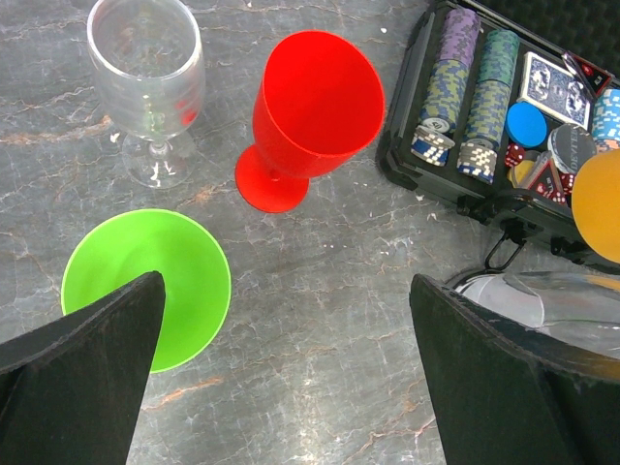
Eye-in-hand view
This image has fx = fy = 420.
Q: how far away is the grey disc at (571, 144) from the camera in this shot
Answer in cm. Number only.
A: 45.9
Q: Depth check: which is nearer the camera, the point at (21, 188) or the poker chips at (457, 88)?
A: point at (21, 188)
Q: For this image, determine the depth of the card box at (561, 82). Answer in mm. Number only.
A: 474
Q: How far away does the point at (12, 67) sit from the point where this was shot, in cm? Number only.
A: 36.1
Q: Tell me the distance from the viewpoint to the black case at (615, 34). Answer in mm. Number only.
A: 497
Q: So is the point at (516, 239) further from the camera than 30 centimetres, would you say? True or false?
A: true
